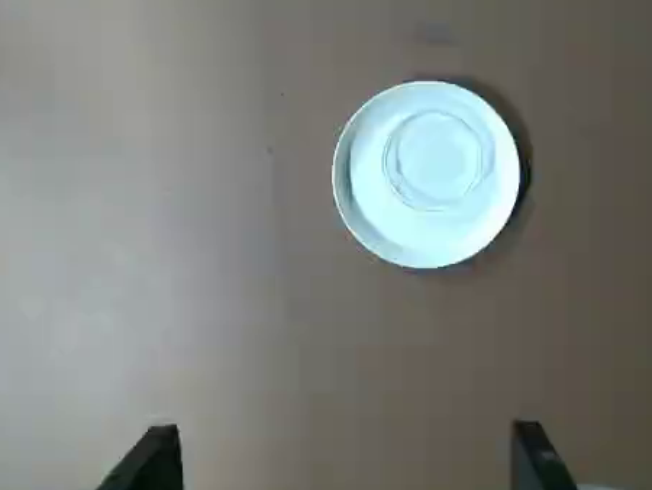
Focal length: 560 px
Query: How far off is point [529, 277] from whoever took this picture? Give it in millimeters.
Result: around 569 millimeters
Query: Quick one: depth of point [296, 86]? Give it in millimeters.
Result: around 559 millimeters
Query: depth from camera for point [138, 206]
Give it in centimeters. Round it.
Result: around 61 centimeters
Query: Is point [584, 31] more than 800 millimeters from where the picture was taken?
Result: no
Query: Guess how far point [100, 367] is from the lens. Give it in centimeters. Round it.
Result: around 65 centimeters
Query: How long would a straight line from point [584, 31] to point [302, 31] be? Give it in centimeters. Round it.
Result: around 27 centimeters
